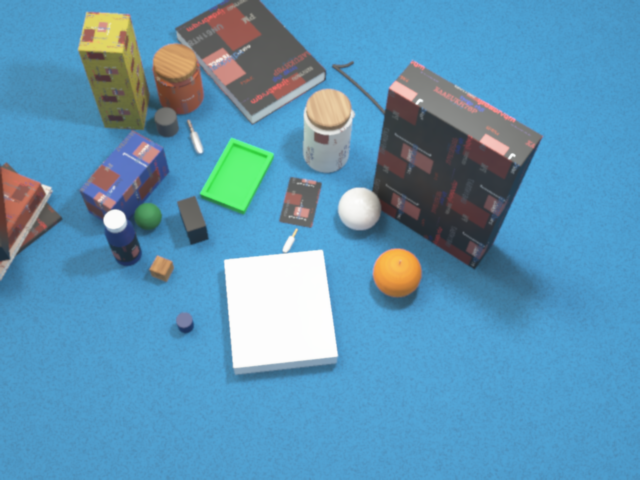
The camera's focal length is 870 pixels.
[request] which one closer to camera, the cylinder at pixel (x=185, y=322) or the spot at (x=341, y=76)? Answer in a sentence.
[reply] The cylinder at pixel (x=185, y=322) is nearer the lens.
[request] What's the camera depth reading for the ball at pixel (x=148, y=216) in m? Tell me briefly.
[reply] 1.34 m, roughly.
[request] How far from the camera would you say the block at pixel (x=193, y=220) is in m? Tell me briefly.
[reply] About 1.33 m from the camera.
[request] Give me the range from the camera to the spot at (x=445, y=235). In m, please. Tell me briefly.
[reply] About 1.33 m.
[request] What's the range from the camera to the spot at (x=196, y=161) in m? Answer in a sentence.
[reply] It's about 1.43 m away.
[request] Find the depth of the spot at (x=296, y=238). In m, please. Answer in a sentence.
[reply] The spot at (x=296, y=238) sits about 1.37 m away.
